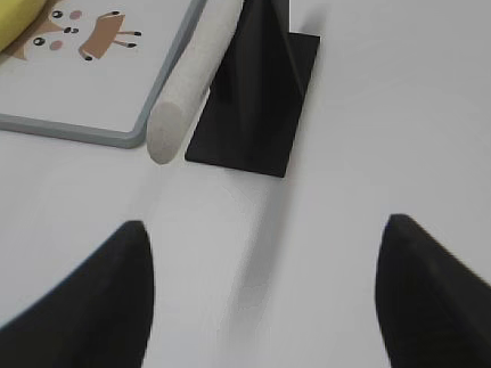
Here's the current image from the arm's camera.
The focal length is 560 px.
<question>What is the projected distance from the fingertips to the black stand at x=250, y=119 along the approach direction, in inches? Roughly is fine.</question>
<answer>11 inches.</answer>
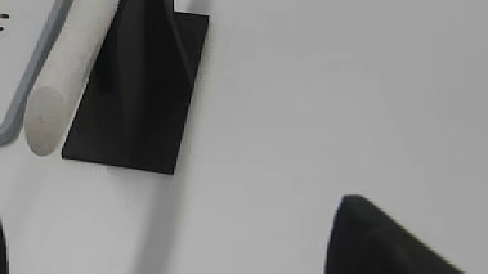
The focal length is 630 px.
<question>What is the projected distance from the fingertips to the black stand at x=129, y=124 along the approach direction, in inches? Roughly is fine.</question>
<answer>10 inches.</answer>
